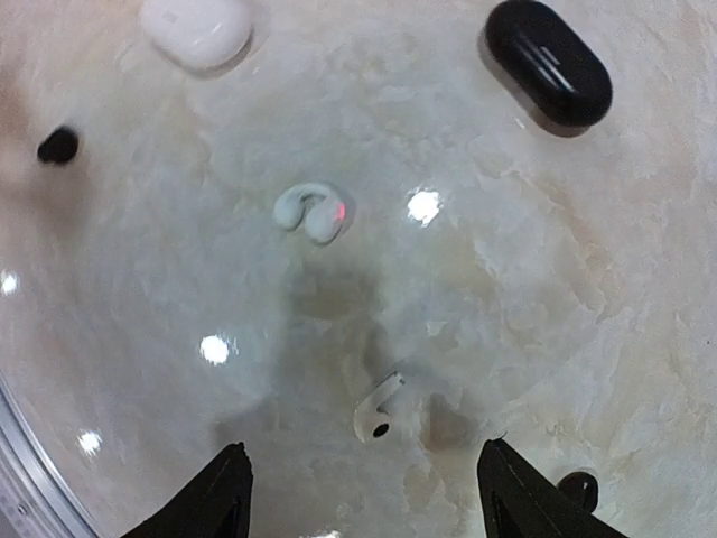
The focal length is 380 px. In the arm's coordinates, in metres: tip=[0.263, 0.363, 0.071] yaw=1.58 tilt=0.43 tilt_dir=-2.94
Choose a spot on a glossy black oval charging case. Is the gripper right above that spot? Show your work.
Glossy black oval charging case: at (533, 44)
Where the gripper would land: (376, 390)
Gap right in the picture ≈ 0.071 m
Gap up in the picture ≈ 0.142 m
Picture right, in the arm's axes = (cos(yaw), sin(yaw)) = (cos(1.58), sin(1.58)) = (-0.009, 1.000)
Picture up, in the arm's axes = (-sin(yaw), cos(yaw)) = (-1.000, -0.009)
Move = gap right · picture right + gap up · picture up = 0.071 · (-0.009, 1.000) + 0.142 · (-1.000, -0.009) = (-0.143, 0.070) m
Target = tip + move = (0.263, 0.363) + (-0.143, 0.070) = (0.120, 0.433) m
Distance to move = √((-0.143)² + 0.070²) = 0.159 m
Lined up (within 0.02 m)? 0.159 ≥ 0.02, so no
